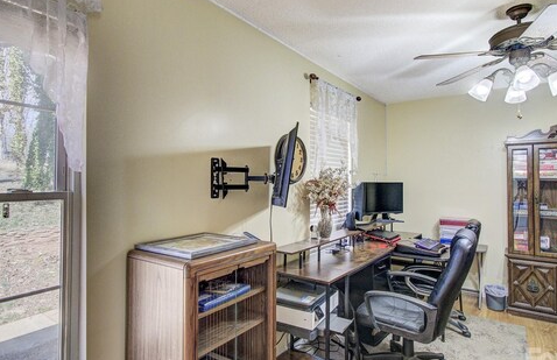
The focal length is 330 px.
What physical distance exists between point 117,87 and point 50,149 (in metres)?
0.40

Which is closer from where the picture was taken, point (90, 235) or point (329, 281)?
point (90, 235)

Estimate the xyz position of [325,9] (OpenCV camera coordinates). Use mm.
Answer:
(308, -1119, 2142)

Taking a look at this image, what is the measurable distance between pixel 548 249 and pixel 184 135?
3.92 meters

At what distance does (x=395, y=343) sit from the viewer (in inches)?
107

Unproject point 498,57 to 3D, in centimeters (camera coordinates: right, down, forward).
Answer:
(170, -95, 256)

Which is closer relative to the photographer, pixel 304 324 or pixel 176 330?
pixel 176 330

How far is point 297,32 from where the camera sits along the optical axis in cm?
247

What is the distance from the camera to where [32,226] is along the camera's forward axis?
129 cm

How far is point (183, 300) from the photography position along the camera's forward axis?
134cm

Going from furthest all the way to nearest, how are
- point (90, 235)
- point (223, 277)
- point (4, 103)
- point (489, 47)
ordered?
point (489, 47), point (223, 277), point (90, 235), point (4, 103)

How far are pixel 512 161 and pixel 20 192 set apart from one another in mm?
4346

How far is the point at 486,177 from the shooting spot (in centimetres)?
409

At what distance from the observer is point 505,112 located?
398cm

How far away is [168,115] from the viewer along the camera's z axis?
1763 mm

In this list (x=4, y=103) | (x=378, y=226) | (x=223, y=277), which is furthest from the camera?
(x=378, y=226)

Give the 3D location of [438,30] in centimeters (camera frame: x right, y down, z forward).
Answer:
(117, -110, 241)

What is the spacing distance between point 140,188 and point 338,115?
2.34 m

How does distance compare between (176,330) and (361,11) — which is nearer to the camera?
(176,330)

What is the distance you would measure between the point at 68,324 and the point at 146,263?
0.39m

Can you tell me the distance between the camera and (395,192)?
13.4ft

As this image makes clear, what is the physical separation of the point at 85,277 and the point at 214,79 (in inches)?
51.1

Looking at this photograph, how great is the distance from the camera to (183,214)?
6.06 feet
